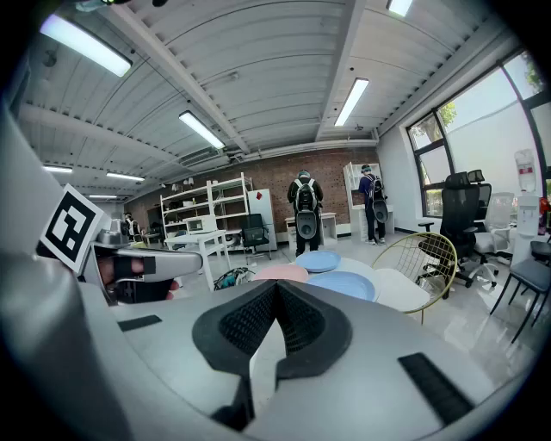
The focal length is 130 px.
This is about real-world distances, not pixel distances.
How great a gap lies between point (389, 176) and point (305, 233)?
2961 millimetres

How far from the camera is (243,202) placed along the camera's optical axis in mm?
3543

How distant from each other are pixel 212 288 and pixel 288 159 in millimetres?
3356

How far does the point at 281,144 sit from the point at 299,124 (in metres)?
1.096

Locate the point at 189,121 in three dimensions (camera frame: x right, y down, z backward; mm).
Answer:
(-1303, -1393, -1476)

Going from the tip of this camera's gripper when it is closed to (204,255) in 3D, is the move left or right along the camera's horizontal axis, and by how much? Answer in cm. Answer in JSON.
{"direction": "left", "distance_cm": 89.8}

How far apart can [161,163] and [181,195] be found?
3.671ft

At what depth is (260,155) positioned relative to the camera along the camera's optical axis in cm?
319.9

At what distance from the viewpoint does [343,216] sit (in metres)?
3.288

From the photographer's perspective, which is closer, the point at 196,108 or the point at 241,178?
the point at 196,108

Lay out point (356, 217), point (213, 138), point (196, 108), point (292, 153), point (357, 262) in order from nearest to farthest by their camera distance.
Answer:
point (357, 262) → point (196, 108) → point (213, 138) → point (356, 217) → point (292, 153)

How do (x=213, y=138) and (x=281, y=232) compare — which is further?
(x=281, y=232)

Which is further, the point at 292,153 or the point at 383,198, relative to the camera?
the point at 292,153

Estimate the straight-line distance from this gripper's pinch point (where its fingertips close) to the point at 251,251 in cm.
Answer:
319.0

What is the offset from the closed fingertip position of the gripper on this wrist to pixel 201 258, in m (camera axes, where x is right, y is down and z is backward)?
(-0.092, 0.003, -0.044)

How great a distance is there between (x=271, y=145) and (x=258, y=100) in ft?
5.586

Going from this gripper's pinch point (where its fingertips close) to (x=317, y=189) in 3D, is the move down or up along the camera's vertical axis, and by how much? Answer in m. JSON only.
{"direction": "up", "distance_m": 0.486}

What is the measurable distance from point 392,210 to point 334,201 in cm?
147.1

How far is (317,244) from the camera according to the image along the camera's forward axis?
2.245m

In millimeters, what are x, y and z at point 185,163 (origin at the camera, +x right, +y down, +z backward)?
(-2511, -1430, -2998)

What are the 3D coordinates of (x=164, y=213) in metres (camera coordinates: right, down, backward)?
(-3.515, -0.073, -3.300)

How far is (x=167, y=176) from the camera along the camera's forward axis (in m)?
3.674

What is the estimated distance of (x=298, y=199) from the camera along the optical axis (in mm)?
2126

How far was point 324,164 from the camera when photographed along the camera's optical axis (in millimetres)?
3301

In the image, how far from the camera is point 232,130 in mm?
2294

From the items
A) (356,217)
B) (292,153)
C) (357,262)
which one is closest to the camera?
(357,262)

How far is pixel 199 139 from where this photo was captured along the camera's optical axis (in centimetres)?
242.7
